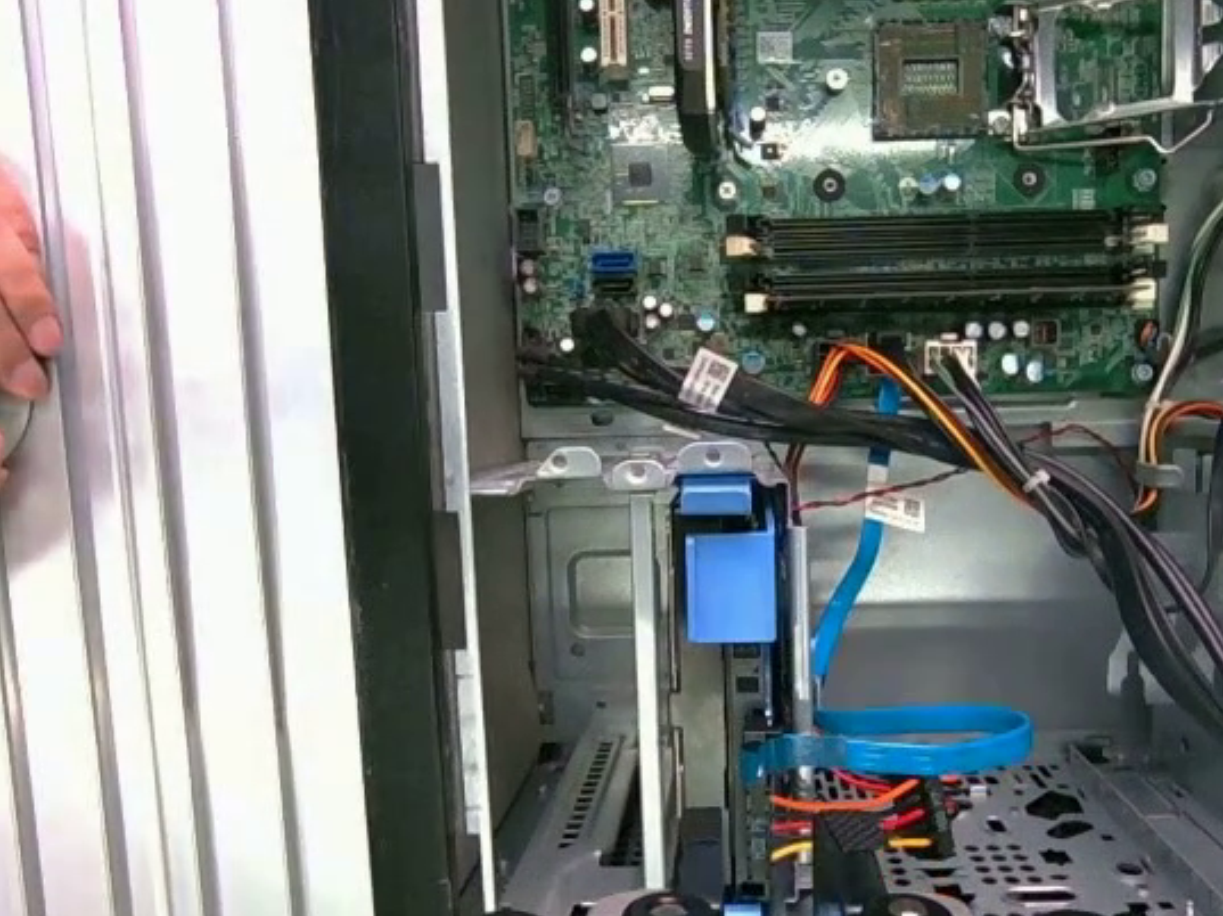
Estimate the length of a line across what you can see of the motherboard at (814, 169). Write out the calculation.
Real span ~ 24.5 cm
Edges: (513, 169), (1160, 169)
Span in pixels = 1160 - 513 = 647 px
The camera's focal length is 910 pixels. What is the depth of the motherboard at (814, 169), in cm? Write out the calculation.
Depth = focal length * real span / span in pixels = 910 * 24.5 / 647 = 34.5 cm
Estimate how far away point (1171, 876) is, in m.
0.274
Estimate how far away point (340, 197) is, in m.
0.191
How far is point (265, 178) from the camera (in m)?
0.365
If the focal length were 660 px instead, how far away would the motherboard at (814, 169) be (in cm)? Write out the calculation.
Depth = focal length * real span / span in pixels = 660 * 24.5 / 647 = 25.0 cm
